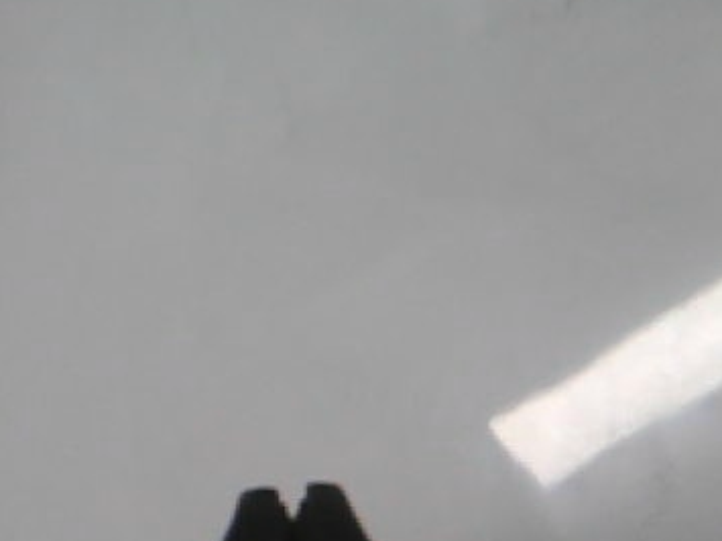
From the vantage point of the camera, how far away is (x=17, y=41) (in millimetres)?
447

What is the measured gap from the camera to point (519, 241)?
0.275 m

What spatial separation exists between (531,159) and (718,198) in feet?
0.171

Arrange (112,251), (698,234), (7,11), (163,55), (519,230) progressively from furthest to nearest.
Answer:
1. (7,11)
2. (163,55)
3. (112,251)
4. (519,230)
5. (698,234)

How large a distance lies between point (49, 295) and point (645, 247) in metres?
0.211

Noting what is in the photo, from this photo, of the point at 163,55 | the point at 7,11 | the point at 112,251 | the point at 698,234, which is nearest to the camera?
the point at 698,234

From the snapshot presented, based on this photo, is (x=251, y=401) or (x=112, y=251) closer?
(x=251, y=401)

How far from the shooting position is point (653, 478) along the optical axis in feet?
0.769

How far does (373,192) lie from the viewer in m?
0.306

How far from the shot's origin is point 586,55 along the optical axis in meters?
0.290

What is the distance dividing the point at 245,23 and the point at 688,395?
0.711 feet

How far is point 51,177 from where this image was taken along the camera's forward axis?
0.388 metres

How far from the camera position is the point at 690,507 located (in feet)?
0.748

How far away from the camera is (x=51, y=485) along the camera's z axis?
0.317 m

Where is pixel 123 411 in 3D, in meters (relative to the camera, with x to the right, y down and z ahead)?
(-0.077, 0.046, 0.317)

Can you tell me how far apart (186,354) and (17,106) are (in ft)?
0.566

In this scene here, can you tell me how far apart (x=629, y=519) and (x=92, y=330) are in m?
0.191

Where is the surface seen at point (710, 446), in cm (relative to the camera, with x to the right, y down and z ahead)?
(7.9, 4.0, 23.2)

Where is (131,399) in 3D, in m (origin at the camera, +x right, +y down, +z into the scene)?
(-0.074, 0.042, 0.317)

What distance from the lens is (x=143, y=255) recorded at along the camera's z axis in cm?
34.3

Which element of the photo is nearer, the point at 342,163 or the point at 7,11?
the point at 342,163

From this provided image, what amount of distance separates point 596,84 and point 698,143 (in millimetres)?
36

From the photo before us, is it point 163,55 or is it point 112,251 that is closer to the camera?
point 112,251
